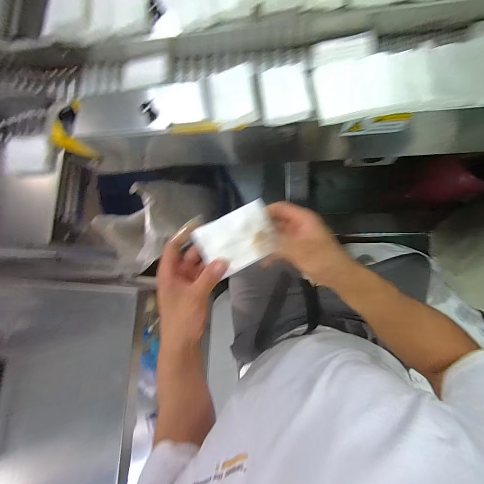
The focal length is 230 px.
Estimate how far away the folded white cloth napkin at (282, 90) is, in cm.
40.4
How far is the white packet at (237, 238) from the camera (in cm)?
31.3
